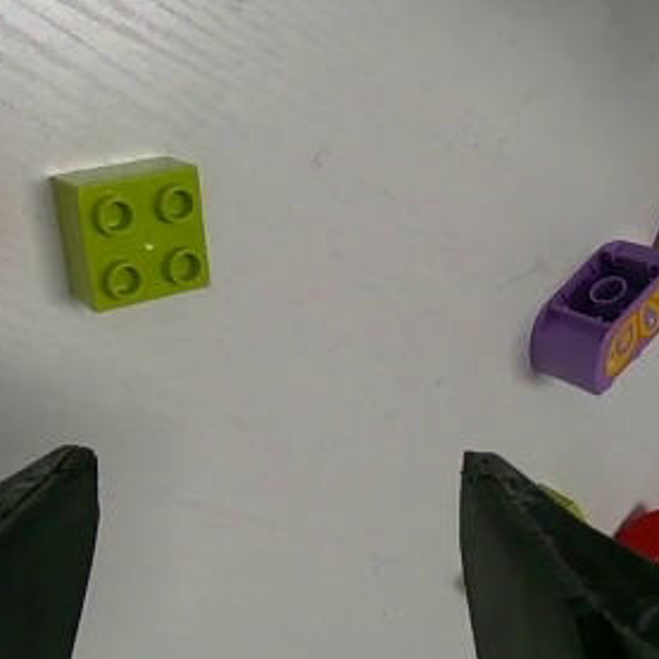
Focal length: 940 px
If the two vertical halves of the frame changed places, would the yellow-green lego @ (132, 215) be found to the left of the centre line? no
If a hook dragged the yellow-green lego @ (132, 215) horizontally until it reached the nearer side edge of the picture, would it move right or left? left
